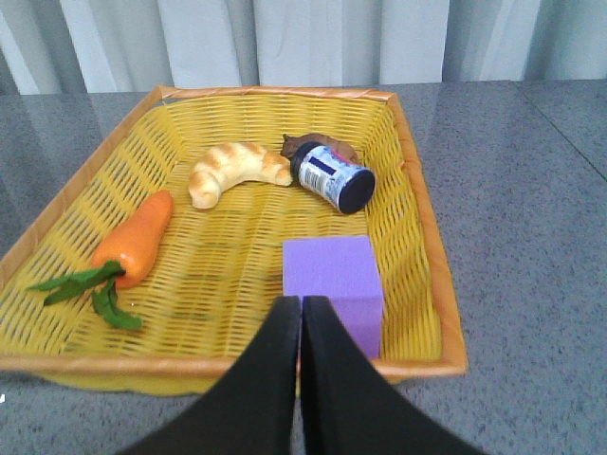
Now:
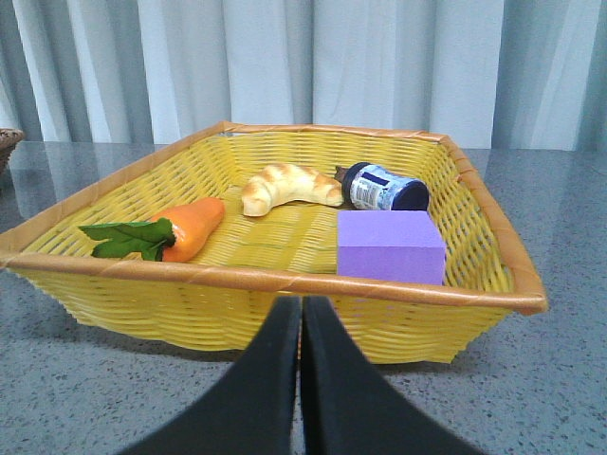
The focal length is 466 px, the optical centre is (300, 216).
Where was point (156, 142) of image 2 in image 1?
[90, 91]
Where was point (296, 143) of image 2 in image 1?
[241, 108]
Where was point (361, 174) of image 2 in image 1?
[309, 159]
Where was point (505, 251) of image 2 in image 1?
[436, 294]
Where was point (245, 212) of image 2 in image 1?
[194, 205]
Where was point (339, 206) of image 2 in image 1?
[288, 185]
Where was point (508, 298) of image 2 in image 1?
[435, 368]
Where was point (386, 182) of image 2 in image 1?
[333, 171]
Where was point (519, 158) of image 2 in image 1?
[467, 97]
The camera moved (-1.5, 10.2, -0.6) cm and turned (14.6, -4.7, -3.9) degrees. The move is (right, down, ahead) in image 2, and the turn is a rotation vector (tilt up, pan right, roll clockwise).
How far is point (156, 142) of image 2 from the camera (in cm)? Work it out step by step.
Same point in image 1: (90, 91)
Lens distortion: small
With the camera's turn undone = (90, 91) rotated by (-14.6, 4.7, 3.9) degrees = (146, 203)
Disparity in y = 203 - 142 = 61 px
Pixels from centre = 203 - 216 = -13 px
Depth = (focal length * move down - pixels from centre * move ahead) / disparity = (466 * 10.2 - (-13) * (-0.6)) / 61 = (4753.2 - 7.8) / 61 = 4745.4 / 61 = 77.8 cm
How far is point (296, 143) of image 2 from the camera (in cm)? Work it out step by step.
Same point in image 1: (241, 108)
Lens distortion: small
With the camera's turn undone = (241, 108) rotated by (-14.6, 4.7, 3.9) degrees = (284, 227)
Disparity in y = 227 - 143 = 84 px
Pixels from centre = 227 - 216 = 11 px
Depth = (focal length * move down - pixels from centre * move ahead) / disparity = (466 * 10.2 - 11 * (-0.6)) / 84 = (4753.2 - (-6.6)) / 84 = 4759.8 / 84 = 56.7 cm
